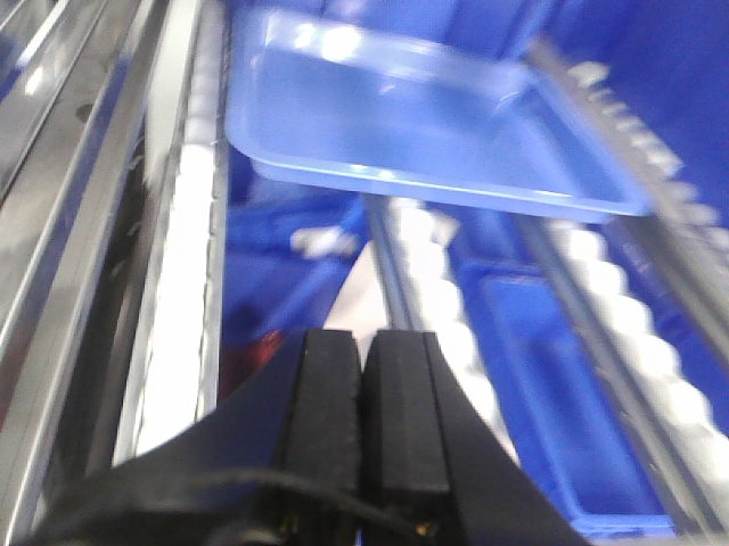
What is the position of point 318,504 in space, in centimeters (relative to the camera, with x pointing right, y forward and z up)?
(-0.4, 7.0, -3.2)

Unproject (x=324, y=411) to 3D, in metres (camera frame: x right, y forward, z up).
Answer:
(-0.004, 0.087, -0.026)

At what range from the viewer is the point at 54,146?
359mm

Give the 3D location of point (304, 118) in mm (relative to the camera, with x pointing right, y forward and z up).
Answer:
(-38, 471, 108)

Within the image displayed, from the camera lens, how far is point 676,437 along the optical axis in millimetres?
327

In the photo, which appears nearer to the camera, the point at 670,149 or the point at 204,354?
the point at 204,354

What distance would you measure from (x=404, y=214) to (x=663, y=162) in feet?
0.981

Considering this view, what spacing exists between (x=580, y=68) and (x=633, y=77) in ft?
0.203

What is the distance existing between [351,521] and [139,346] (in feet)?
0.753

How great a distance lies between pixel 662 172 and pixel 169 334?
0.492 meters

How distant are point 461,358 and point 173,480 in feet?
0.947

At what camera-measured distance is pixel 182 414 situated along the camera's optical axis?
25.2 centimetres

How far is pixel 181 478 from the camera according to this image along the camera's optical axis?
63mm

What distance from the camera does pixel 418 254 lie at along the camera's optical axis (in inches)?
16.34

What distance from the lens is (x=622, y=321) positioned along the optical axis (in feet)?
1.318

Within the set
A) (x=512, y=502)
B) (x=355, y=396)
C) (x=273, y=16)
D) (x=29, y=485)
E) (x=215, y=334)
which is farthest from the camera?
(x=273, y=16)

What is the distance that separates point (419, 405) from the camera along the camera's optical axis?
3.53 inches

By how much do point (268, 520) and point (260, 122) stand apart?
1.345 ft

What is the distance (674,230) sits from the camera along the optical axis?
471mm

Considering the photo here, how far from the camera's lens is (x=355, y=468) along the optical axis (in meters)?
0.078

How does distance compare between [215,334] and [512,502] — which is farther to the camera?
[215,334]

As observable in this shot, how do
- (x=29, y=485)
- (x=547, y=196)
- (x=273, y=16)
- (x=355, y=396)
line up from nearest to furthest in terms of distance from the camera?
(x=355, y=396)
(x=29, y=485)
(x=547, y=196)
(x=273, y=16)

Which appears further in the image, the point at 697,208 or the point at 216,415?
the point at 697,208
